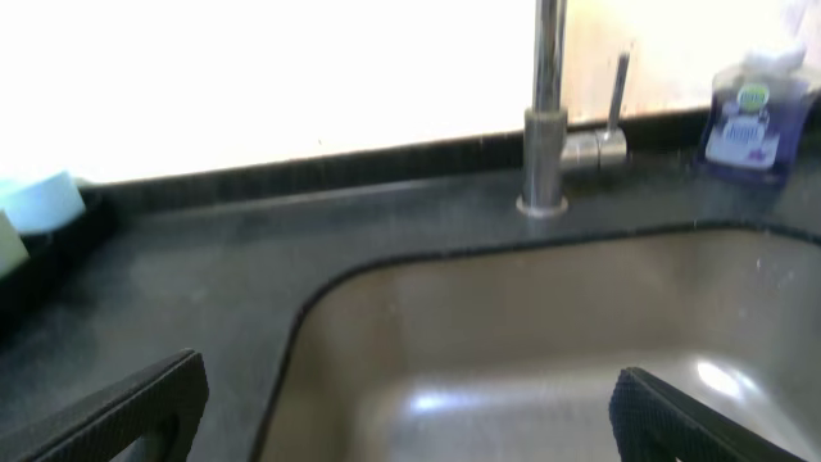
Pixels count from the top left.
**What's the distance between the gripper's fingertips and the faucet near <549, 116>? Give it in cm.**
around 31.0 cm

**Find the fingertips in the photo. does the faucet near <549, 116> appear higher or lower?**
higher

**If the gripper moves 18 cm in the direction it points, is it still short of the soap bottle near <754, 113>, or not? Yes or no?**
yes

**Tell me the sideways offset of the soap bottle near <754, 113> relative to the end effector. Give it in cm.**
right: 30.7 cm

